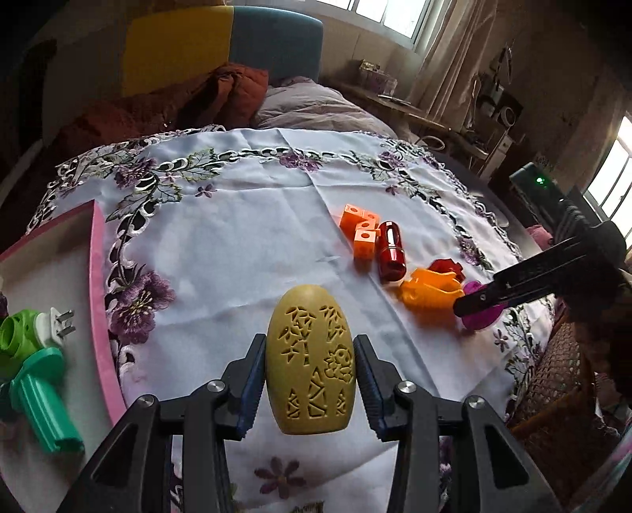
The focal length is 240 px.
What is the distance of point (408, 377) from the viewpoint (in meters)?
0.166

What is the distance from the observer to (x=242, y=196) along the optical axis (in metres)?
0.247

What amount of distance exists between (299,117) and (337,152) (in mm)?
229

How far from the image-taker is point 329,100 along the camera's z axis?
532 mm

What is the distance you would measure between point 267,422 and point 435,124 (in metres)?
1.286

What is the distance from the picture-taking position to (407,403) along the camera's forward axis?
6.9cm

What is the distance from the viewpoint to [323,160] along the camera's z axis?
0.344 m

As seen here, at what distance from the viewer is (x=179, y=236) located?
0.194m

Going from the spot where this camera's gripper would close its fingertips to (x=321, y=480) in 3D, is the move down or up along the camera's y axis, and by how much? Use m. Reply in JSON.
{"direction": "down", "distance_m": 0.089}

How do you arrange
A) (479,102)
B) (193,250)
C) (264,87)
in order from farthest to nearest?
(479,102) > (264,87) > (193,250)

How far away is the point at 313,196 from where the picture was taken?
0.914 feet

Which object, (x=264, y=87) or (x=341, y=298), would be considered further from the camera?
(x=264, y=87)

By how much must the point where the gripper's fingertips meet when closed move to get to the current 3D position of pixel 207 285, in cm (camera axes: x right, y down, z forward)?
(-7.8, -2.7, 4.3)

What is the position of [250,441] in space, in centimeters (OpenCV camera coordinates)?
(-3.5, 9.7, 11.6)

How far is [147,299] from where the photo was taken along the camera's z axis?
0.151 meters

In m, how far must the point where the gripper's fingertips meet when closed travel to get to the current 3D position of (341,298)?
0.074

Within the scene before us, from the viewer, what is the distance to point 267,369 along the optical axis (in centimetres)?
10.3

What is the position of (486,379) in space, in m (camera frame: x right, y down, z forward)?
(0.171, 0.101, 0.176)

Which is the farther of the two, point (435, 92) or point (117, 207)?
point (435, 92)

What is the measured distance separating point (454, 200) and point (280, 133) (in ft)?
1.137

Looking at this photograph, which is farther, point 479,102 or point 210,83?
point 479,102

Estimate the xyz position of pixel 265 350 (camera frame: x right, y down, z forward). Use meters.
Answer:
(-0.021, 0.035, 0.108)

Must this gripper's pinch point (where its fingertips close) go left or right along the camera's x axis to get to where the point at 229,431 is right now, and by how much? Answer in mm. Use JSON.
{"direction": "left", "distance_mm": 25}

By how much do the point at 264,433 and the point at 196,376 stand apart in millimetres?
56

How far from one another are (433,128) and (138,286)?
1263 millimetres

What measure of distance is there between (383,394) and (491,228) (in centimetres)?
47.7

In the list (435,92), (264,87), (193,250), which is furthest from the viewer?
(435,92)
